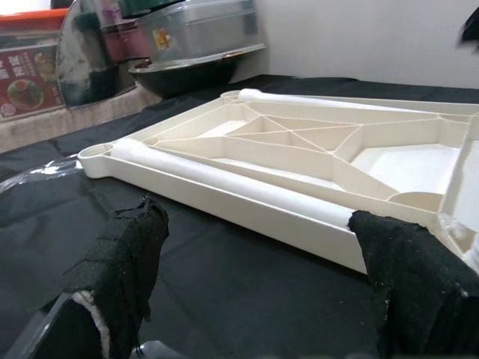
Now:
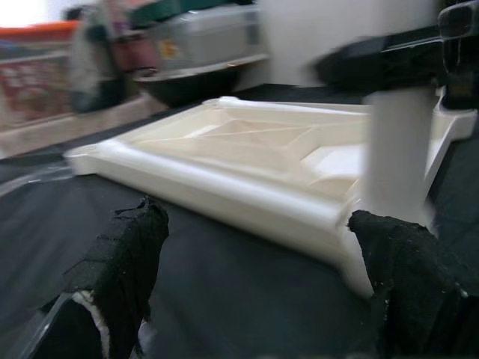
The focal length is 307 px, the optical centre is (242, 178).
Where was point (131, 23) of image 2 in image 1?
[123, 11]
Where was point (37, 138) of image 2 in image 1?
[27, 132]
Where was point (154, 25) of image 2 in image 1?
[147, 14]
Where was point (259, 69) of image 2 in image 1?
[256, 60]
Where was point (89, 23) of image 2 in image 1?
[79, 11]
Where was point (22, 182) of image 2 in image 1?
[17, 181]
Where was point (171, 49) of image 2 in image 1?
[166, 39]
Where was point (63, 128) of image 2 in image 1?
[55, 121]
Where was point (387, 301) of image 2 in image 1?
on the gripper
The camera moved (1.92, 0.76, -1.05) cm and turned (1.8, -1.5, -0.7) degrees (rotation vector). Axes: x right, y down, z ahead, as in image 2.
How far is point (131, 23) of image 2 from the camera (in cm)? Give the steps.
In image 1: (123, 11)
Lens distortion: small
Corrected for the turn = (123, 11) rotated by (-1.8, 1.5, 0.7) degrees = (136, 23)
Shift in x = 136 - 131 = 5 px, too small to triangulate
Depth ~ 87.2 cm
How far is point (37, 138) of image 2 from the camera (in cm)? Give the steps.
In image 1: (27, 132)
Lens distortion: small
Corrected for the turn = (27, 132) rotated by (-1.8, 1.5, 0.7) degrees = (40, 140)
Shift in x = 40 - 37 = 3 px, too small to triangulate
Depth ~ 91.6 cm
